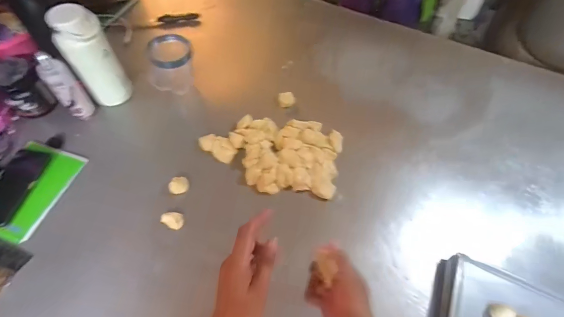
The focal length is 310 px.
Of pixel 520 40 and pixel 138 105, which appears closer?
pixel 138 105

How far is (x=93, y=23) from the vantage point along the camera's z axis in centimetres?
64.6

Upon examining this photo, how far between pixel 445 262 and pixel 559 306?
0.626 feet

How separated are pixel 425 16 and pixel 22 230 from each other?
5.972ft

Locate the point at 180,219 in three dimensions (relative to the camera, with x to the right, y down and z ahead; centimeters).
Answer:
(-21.1, 12.7, 64.5)

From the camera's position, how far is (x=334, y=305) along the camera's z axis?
39.3 cm

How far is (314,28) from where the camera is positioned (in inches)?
38.63

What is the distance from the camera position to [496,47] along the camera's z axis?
2125 mm

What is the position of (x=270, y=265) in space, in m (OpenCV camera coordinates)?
(-0.015, 0.137, 0.397)

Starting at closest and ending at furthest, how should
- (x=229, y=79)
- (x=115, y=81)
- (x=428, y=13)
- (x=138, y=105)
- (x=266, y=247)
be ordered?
(x=266, y=247) < (x=115, y=81) < (x=138, y=105) < (x=229, y=79) < (x=428, y=13)

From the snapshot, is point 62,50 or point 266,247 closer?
point 266,247

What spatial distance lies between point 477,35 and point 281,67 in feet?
6.471

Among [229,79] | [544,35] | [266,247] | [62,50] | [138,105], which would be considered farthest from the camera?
[544,35]

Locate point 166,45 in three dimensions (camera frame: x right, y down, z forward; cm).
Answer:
(-27.5, -27.1, 73.9)

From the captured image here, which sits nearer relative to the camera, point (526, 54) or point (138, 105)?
point (138, 105)

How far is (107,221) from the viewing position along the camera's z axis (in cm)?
80.2

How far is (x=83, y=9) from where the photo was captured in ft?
2.033

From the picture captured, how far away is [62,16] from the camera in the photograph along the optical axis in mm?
604

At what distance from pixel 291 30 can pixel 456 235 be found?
29.57 inches

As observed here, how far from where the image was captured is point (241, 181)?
0.716 meters

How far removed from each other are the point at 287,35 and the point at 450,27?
116.2cm

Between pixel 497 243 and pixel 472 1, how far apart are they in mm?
1389

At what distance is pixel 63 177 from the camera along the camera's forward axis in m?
0.678
